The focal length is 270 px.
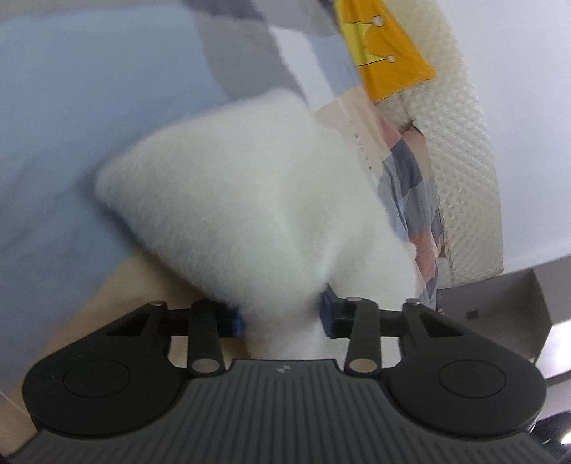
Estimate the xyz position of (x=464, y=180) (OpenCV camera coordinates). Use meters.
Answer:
(0.843, -0.207, 1.060)

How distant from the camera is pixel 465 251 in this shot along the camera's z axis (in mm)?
1218

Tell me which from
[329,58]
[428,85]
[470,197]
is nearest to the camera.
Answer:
[329,58]

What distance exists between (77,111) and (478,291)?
72.76 inches

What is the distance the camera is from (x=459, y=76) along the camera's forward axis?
847 mm

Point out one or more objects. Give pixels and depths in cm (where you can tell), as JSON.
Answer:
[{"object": "yellow cushion", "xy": [385, 54], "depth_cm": 80.5}, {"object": "light blue sheet", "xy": [71, 125], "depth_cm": 10.3}, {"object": "white fluffy garment", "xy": [243, 200]}, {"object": "cream quilted headboard", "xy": [460, 161], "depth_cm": 102.5}, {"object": "checked cloth", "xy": [410, 186], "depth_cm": 86.5}]

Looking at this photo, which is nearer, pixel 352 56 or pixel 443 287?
pixel 352 56

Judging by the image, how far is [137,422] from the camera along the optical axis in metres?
0.036

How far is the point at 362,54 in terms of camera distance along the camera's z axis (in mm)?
795

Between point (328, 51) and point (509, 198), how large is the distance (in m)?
1.222

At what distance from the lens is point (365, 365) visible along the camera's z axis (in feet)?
0.199

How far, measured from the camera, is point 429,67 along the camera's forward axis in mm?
826

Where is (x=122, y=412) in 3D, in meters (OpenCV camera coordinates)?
(-0.034, 0.040, 0.038)

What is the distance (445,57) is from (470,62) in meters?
0.170

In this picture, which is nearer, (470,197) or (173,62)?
(173,62)

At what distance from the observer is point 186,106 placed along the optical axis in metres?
0.181

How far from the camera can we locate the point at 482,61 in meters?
0.812
